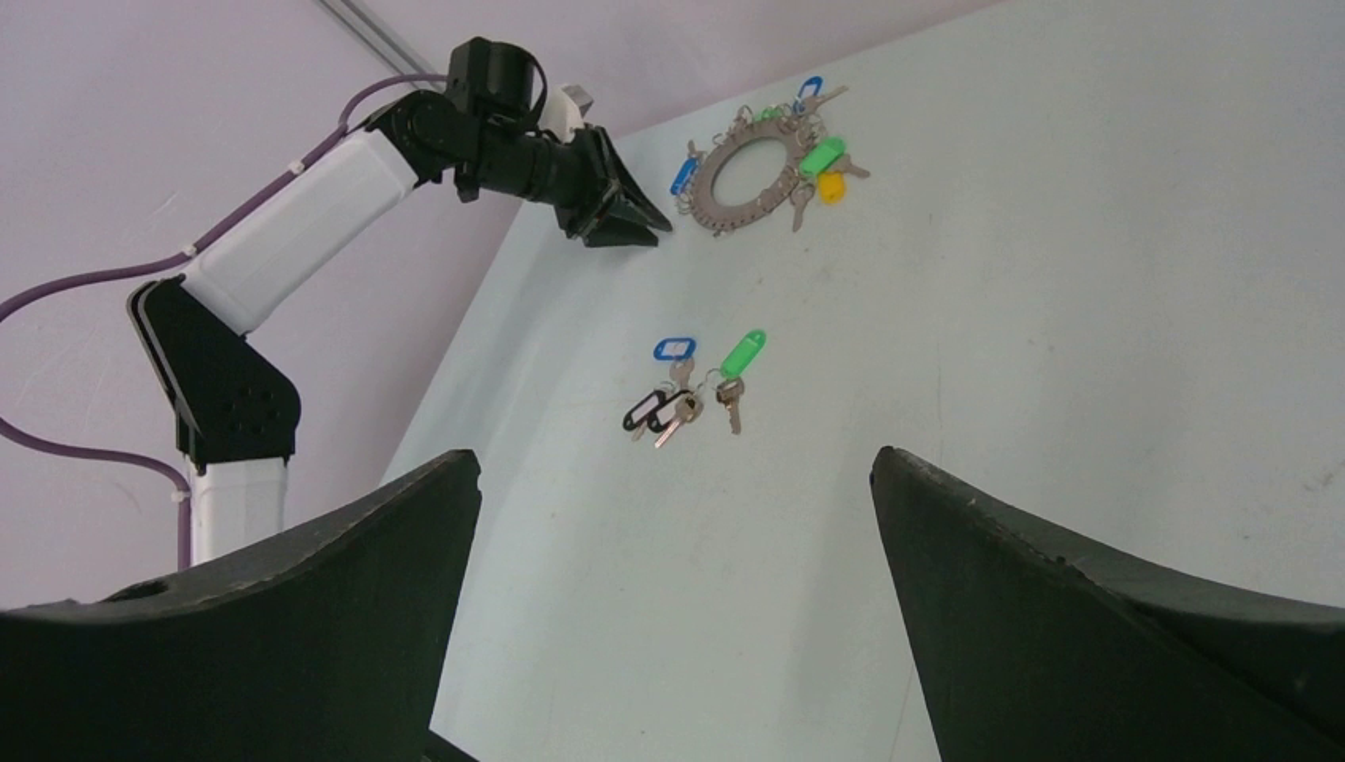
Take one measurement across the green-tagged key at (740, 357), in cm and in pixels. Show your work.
True size ≈ 4.8 cm
Endpoints: (724, 377), (762, 332)
Size in pixels = √((762 − 724)² + (377 − 332)²) = 59 px
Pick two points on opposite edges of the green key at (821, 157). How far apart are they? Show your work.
True size ≈ 4.7 cm
Endpoints: (801, 175), (842, 139)
Size in pixels = √((842 − 801)² + (175 − 139)²) = 55 px
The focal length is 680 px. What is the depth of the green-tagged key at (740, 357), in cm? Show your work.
Distance = focal length × true size ÷ size in pixels = 680 × 4.8 ÷ 59 = 55.3 cm
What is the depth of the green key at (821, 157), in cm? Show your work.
Distance = focal length × true size ÷ size in pixels = 680 × 4.7 ÷ 55 = 58.1 cm
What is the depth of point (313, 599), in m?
0.08
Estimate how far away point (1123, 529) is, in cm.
33.8
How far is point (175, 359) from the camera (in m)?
0.43
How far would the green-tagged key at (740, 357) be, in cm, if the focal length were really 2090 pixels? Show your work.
Distance = focal length × true size ÷ size in pixels = 2090 × 4.8 ÷ 59 = 170.0 cm
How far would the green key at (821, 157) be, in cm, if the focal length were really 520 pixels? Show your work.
Distance = focal length × true size ÷ size in pixels = 520 × 4.7 ÷ 55 = 44.4 cm
